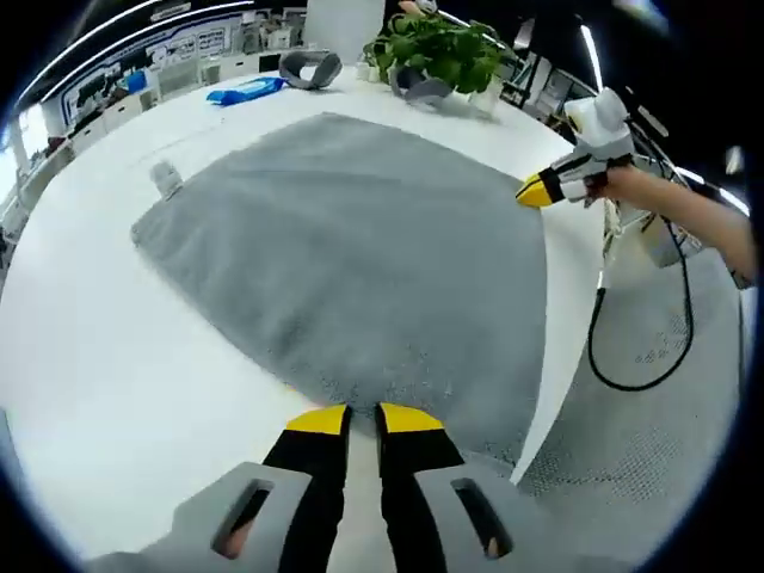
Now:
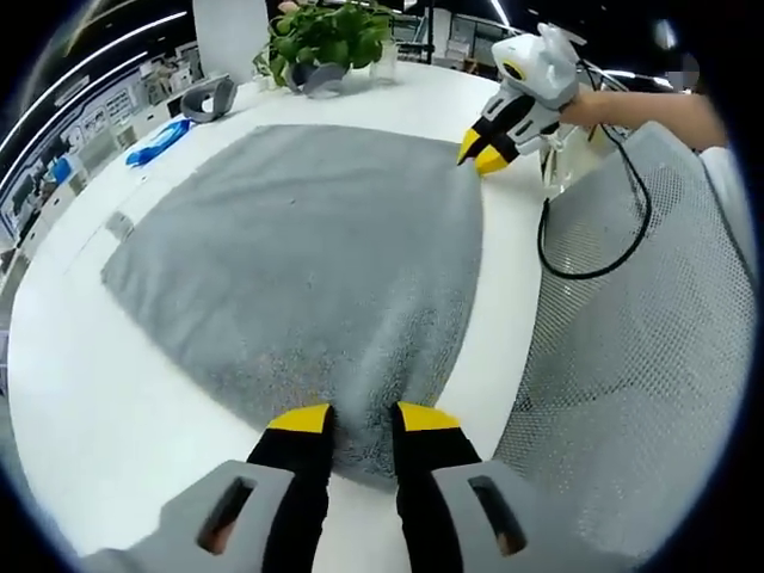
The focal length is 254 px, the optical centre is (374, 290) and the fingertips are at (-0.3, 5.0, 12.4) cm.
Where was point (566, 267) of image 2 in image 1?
[602, 370]
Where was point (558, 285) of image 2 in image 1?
[592, 376]
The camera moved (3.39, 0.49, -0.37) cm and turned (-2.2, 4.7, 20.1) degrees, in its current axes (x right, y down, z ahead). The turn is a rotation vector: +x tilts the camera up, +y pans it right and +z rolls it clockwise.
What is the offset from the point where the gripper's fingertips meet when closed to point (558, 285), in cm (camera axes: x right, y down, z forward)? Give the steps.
Match in image 1: (592, 376)
Lens distortion: too large to triangulate
Depth ~ 15.9 cm
Right of the camera ~ 14.3 cm
Down from the camera ~ -0.4 cm
Offset = (right, down, depth) - fingertips = (14.3, -0.4, 15.9) - (-0.3, 5.0, 12.4) = (14.6, -5.4, 3.5) cm
Would the fingertips close on that exact spot? no
